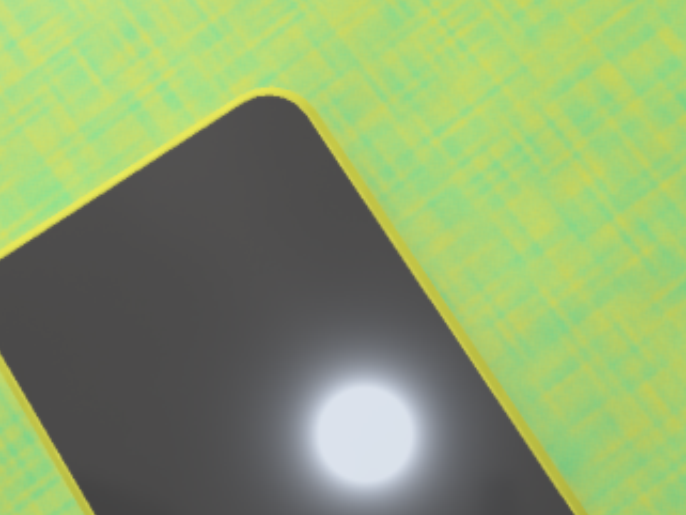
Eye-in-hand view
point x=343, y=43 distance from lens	17 cm
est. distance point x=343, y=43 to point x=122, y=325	6 cm
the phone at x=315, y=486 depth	15 cm
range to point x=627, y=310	16 cm
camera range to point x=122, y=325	15 cm
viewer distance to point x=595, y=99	17 cm
